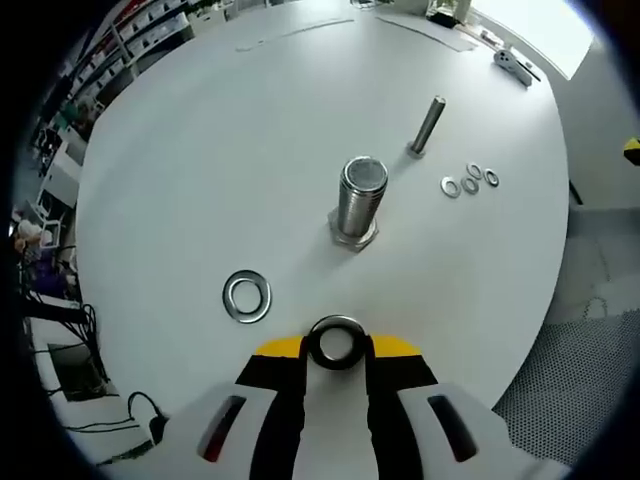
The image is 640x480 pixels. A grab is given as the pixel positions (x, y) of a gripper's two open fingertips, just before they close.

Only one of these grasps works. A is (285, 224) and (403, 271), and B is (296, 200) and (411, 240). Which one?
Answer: B

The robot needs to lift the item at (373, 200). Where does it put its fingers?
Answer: [[315, 242], [392, 175]]

